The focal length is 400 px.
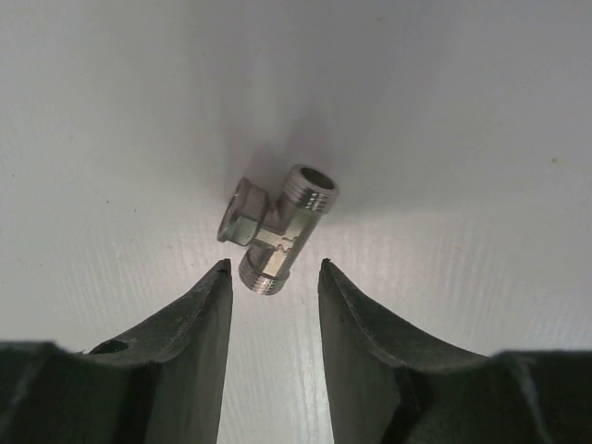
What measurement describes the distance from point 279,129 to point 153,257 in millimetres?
84

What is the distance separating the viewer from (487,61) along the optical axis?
0.435 ft

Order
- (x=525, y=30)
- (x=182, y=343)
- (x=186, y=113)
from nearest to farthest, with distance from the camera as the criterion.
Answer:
(x=182, y=343)
(x=525, y=30)
(x=186, y=113)

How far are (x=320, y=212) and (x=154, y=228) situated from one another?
77 mm

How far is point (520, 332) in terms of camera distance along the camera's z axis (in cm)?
18.0

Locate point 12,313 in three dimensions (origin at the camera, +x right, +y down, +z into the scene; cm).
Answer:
(-15.1, 4.9, 20.5)

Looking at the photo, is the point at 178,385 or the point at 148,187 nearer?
the point at 178,385

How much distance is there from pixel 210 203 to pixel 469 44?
110 mm

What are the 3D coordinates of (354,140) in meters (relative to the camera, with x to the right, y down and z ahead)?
(0.021, -0.030, 0.148)

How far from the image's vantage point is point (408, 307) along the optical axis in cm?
17.9

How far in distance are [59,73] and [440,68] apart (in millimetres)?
138

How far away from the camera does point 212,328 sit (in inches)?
3.74

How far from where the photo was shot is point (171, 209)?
0.17m

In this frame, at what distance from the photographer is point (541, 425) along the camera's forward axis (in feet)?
0.10

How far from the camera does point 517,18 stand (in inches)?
4.97

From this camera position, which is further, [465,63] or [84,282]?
[84,282]

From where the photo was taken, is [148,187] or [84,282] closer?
[148,187]

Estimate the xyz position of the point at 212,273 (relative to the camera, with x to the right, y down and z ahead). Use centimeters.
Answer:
(-2.6, 1.6, 12.3)

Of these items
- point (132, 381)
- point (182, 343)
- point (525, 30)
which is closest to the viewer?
point (132, 381)

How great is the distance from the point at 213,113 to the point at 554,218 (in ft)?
0.44

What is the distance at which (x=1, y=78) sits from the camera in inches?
5.85

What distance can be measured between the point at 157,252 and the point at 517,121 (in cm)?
15.2

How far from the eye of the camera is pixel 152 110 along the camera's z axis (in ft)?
0.49
